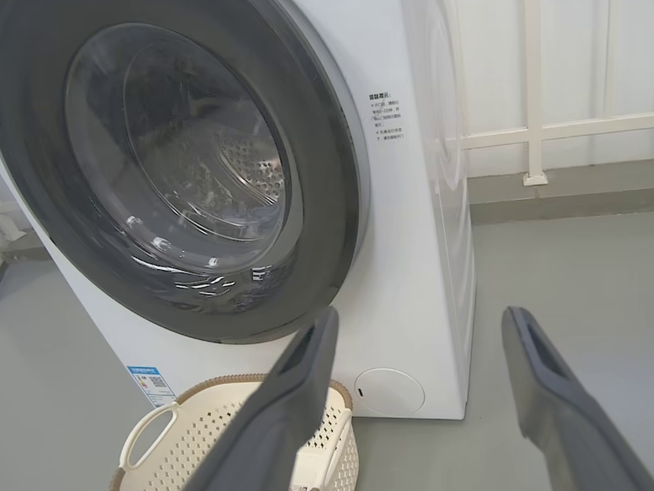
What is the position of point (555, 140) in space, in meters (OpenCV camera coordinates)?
(0.702, -0.326, 1.175)

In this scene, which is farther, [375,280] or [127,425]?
[127,425]

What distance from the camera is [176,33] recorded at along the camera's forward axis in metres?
0.438

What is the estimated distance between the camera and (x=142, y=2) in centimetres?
42.1

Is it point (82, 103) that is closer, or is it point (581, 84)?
point (82, 103)

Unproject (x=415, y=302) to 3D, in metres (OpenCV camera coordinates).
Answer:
(0.112, 0.072, 0.508)

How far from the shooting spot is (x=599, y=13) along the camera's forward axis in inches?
37.57

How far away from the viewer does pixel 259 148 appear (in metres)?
0.509

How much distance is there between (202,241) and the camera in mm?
619

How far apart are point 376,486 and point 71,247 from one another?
52.4 cm

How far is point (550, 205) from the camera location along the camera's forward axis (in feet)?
3.593

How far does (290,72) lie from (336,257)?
0.188 m

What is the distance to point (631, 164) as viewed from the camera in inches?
44.52

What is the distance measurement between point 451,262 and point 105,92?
478 mm

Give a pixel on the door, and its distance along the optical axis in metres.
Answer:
(28, 159), 0.572 metres

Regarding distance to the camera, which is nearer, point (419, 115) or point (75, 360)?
point (419, 115)

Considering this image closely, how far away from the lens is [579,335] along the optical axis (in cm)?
69.2

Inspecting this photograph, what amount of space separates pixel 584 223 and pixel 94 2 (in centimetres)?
113.3
